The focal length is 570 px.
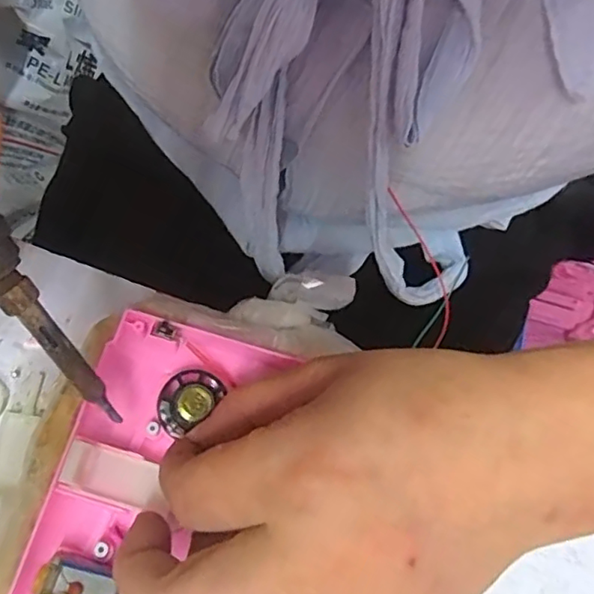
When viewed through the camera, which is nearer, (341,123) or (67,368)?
(67,368)

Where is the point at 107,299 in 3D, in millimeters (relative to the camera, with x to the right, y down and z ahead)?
(-95, 1, 274)

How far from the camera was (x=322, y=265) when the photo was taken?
13.59 inches

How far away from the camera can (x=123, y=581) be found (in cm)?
16.3

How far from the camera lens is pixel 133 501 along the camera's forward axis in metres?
0.206

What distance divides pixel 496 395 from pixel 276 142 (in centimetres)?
12.9

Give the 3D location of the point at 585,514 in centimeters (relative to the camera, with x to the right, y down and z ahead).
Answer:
(8.0, 6.2, 18.2)

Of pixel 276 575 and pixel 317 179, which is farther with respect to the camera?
pixel 317 179

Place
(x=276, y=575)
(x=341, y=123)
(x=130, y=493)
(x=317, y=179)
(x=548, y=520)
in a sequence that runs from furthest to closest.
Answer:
1. (x=317, y=179)
2. (x=341, y=123)
3. (x=130, y=493)
4. (x=548, y=520)
5. (x=276, y=575)

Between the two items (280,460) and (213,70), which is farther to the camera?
(213,70)

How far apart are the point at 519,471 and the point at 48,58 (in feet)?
2.450

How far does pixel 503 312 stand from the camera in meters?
0.434

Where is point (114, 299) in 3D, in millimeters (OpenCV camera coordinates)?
(-92, 1, 276)

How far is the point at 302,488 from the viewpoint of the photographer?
15.0cm

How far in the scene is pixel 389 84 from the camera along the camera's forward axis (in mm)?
204

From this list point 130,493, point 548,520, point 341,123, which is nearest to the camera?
point 548,520

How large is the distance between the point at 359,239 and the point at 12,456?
0.694 feet

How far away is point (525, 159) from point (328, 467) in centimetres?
15.9

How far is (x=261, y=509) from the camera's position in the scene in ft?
0.507

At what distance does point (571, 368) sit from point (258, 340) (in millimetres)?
111

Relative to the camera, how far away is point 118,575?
0.165 metres

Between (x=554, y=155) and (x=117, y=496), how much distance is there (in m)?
0.216

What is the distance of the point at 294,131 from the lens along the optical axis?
0.239 meters
